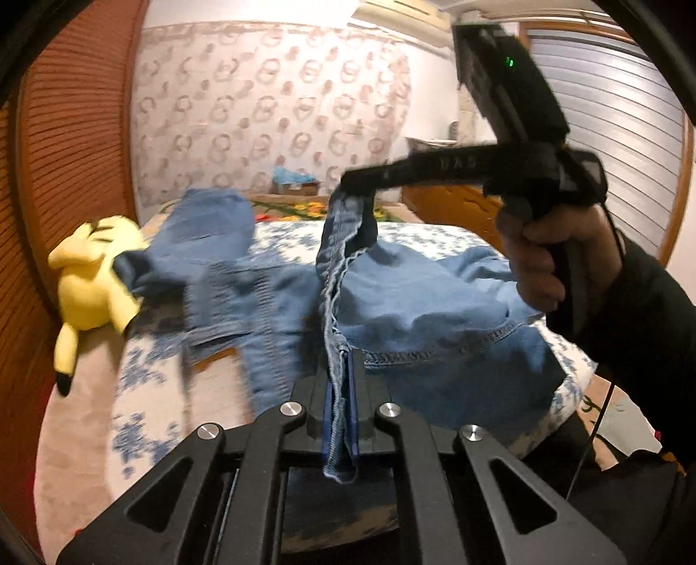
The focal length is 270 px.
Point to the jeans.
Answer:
[434,330]

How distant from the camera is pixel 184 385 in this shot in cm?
19.2

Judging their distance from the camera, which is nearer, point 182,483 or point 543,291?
point 182,483

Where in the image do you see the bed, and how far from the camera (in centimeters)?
(143, 416), 15.6 centimeters

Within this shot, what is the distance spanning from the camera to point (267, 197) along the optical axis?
4.610 ft

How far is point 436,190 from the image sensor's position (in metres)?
1.850

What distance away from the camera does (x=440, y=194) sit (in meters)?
1.824

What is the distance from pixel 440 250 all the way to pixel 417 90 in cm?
207.0

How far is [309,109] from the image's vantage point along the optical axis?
1668 mm

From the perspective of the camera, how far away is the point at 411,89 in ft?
5.570

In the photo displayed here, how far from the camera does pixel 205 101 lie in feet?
4.522

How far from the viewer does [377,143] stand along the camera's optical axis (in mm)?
1939

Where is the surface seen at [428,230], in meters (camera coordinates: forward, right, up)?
(0.556, 0.193, 0.134)

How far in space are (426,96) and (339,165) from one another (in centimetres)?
101.8

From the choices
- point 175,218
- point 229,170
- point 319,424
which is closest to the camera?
point 319,424

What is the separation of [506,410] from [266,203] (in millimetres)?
1386

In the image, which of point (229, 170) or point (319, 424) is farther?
point (229, 170)

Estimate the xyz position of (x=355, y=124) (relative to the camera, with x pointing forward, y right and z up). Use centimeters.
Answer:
(181.6, 11.9, 130.2)

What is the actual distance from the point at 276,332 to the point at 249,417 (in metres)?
0.070
